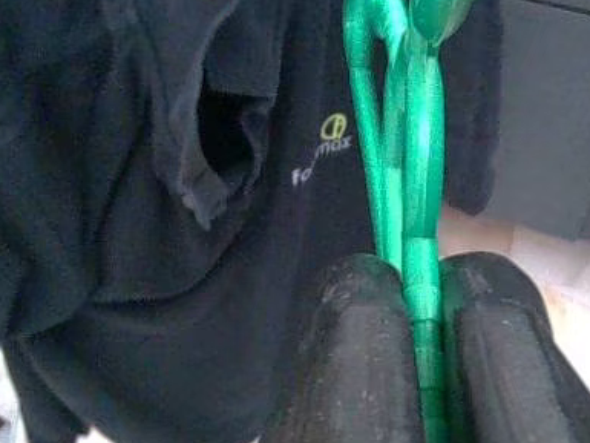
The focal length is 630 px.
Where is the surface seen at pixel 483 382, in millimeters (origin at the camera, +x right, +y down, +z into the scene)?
(19, 17, 62)

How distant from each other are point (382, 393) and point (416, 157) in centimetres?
4.4

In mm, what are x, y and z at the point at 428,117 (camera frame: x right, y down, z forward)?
(20, -16, 93)

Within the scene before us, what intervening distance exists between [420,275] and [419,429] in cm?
3.1

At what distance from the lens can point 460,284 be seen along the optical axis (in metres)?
0.079

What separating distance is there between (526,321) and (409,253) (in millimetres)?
25

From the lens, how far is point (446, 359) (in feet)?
0.239

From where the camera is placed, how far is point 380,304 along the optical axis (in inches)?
2.89

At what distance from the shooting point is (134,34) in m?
0.294

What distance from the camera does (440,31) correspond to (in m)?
0.090

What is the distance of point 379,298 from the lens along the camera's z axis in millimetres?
75

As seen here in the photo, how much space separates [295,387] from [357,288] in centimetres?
1.6

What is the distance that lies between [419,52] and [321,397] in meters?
0.056

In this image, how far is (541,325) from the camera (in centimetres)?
7.0

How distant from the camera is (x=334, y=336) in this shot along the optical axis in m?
0.070

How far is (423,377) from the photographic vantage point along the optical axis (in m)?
0.075

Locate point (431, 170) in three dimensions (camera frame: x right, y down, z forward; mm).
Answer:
(21, -8, 93)
